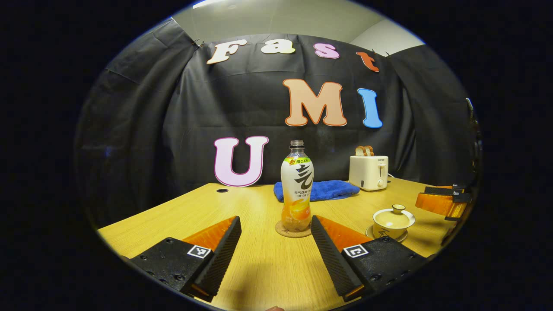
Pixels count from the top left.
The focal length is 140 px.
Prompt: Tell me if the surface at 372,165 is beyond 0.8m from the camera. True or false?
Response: false

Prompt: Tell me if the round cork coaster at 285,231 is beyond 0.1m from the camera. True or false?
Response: true

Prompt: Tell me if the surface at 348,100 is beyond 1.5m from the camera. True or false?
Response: false

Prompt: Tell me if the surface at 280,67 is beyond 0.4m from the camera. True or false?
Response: true

